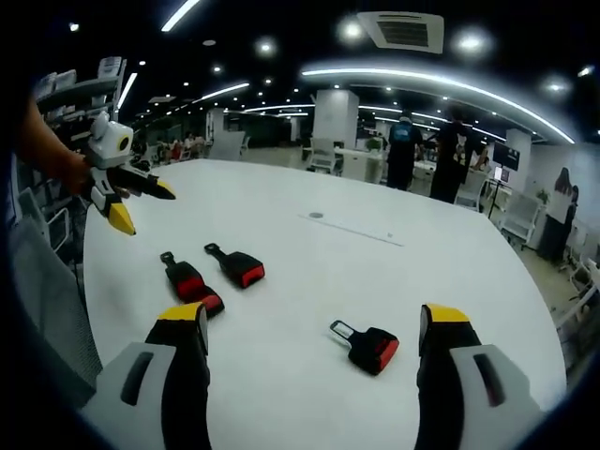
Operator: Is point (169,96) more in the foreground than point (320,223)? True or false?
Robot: False
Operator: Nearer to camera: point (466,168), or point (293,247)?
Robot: Point (293,247)
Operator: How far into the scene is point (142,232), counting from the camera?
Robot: About 40.3 centimetres
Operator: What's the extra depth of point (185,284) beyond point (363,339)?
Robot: About 5.1 centimetres
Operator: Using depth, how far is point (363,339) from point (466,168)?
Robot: About 235.4 centimetres
